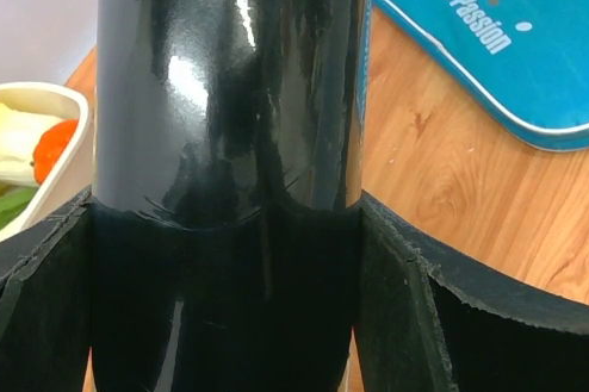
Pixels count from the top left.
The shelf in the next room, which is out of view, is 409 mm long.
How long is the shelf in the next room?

409 mm

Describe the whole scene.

A large, shiny black object fills the middle of the view, with dark, rough-edged pieces on either side of it. Behind it is a brown surface, with a blue item with pale trim at the upper right. At the left, a cream-colored container holds some colorful items.

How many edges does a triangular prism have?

A triangular prism has nine edges.

What distance lies between the point at (230,25) and the tips of the gripper?

6.4 cm

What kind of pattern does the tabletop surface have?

A wood grain pattern

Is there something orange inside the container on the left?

Yes, there is an orange item in the container.

